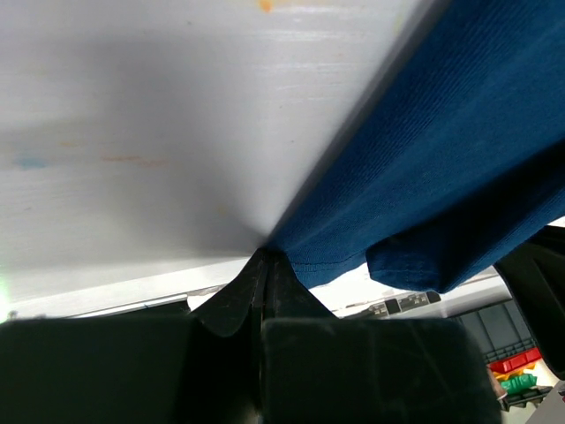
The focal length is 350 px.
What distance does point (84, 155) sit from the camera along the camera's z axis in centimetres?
6.2

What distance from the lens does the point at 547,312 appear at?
6.58 inches

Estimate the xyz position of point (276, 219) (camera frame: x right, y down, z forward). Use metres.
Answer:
(-0.003, 0.001, 0.114)

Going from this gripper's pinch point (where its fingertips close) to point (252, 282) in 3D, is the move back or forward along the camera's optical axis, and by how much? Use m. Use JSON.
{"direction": "back", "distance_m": 0.048}

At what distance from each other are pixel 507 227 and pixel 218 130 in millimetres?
102

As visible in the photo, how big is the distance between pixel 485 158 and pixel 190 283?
13.6 cm

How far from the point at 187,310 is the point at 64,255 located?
0.391 ft

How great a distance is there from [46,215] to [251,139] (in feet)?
0.164

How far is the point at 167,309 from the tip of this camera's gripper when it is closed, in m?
0.092

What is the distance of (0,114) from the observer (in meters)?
0.049

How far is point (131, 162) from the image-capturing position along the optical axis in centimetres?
6.7

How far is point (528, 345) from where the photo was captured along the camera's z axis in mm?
2231

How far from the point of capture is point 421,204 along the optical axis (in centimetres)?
11.9

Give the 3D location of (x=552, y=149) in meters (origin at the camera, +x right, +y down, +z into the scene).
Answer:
(0.080, -0.020, 0.103)

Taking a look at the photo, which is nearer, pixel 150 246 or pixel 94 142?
pixel 94 142

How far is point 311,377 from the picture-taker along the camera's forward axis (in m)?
0.030

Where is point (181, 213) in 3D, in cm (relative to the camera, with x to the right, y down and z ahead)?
(-2.8, -0.1, 9.3)

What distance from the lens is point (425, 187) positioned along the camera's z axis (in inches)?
4.21

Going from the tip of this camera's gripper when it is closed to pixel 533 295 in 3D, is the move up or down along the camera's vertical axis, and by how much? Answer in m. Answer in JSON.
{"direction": "down", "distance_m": 0.023}

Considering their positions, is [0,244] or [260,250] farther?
[260,250]

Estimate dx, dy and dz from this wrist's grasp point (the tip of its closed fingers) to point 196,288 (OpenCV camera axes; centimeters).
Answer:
(-4.1, 2.2, 3.3)

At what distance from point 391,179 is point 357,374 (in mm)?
72

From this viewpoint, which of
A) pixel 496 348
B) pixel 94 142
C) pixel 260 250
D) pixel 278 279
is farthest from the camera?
pixel 496 348

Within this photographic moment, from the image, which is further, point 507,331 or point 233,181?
point 507,331

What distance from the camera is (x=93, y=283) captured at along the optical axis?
131 millimetres

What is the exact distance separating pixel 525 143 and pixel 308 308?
0.075m

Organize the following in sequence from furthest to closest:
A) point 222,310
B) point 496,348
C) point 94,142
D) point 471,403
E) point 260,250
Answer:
point 496,348 > point 260,250 > point 222,310 > point 94,142 > point 471,403
